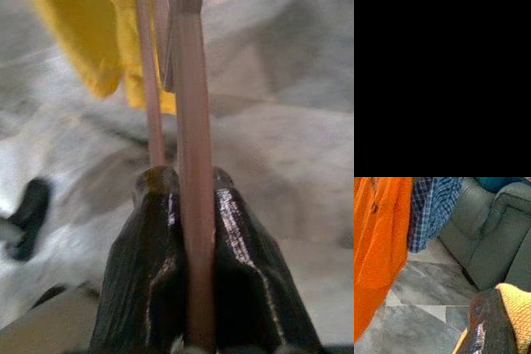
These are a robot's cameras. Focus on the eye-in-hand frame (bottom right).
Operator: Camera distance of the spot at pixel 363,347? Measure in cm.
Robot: 102.0 centimetres
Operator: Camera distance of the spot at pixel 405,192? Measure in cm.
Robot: 63.8 centimetres
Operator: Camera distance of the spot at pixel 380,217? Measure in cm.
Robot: 64.0 centimetres
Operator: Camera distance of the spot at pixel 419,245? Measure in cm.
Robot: 74.7 centimetres
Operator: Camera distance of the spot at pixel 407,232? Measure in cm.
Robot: 74.1 centimetres
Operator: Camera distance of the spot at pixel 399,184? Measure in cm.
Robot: 62.5 centimetres
